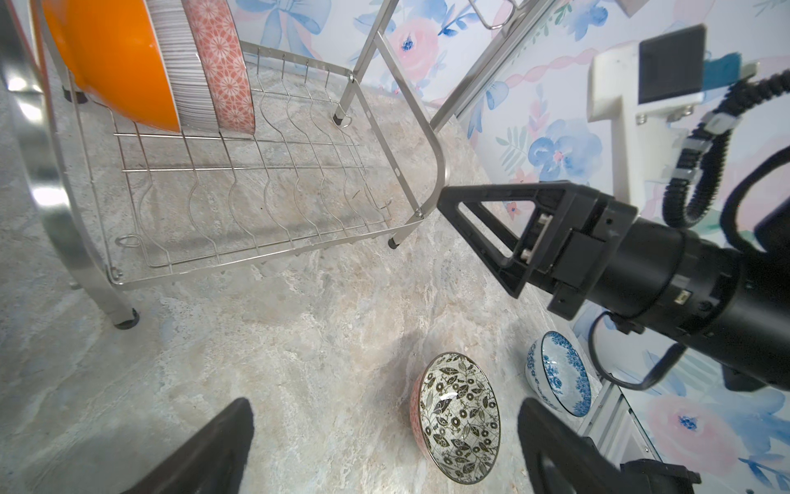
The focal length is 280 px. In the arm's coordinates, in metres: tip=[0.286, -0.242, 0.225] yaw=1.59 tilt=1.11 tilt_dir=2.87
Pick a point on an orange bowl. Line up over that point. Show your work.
Orange bowl: at (115, 64)
Going straight down, the gripper lands at: (266, 432)
Error right in the picture ≈ -0.170 m
Error up in the picture ≈ 0.203 m
Picture right, in the arm's axes = (cos(yaw), sin(yaw)) = (cos(1.59), sin(1.59)) = (-0.019, 1.000)
Picture up, in the arm's axes = (-sin(yaw), cos(yaw)) = (-1.000, -0.019)
Move = error right * picture right + error up * picture up = -0.170 * (-0.019, 1.000) + 0.203 * (-1.000, -0.019) = (-0.200, -0.174) m
Goal = tip + move = (0.286, -0.242) + (-0.200, -0.174) = (0.086, -0.416) m
Distance to move = sqrt((-0.200)^2 + (-0.174)^2) = 0.265 m
Lined up before the move (within 0.02 m)? 0.265 >= 0.02, so no
